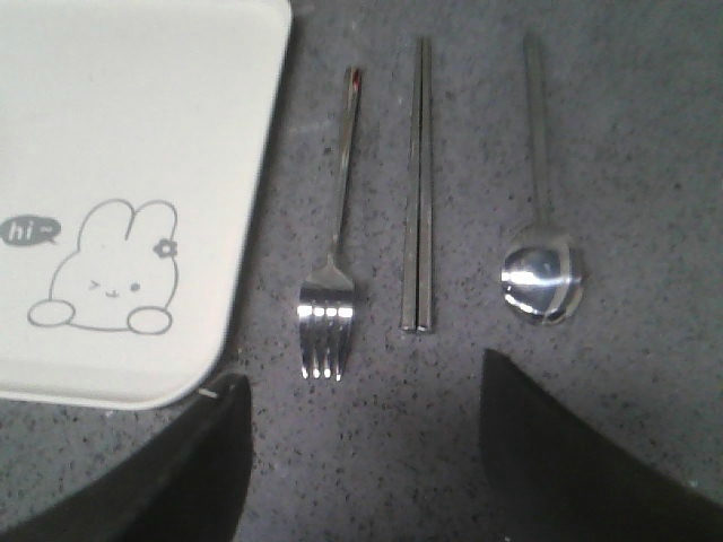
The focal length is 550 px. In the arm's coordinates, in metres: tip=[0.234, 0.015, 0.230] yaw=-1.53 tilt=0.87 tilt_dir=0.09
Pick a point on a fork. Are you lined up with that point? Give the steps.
Fork: pixel (324, 309)
Where the gripper would land if lowered straight down: (390, 486)
Offset right in the image: about -0.027 m
Offset up in the image: about 0.073 m
Image right, in the arm's axes = (cos(yaw), sin(yaw)) = (cos(-1.53), sin(-1.53)) = (0.041, -0.999)
Image up, in the arm's axes = (-sin(yaw), cos(yaw)) = (0.999, 0.041)
Move = offset right * image right + offset up * image up = -0.027 * (0.041, -0.999) + 0.073 * (0.999, 0.041) = (0.072, 0.030) m
New position = tip + move = (0.234, 0.015) + (0.072, 0.030) = (0.306, 0.045) m
Length of the move = sqrt(0.072^2 + 0.030^2) = 0.078 m
Lined up (within 0.02 m)? 0.078 >= 0.02, so no
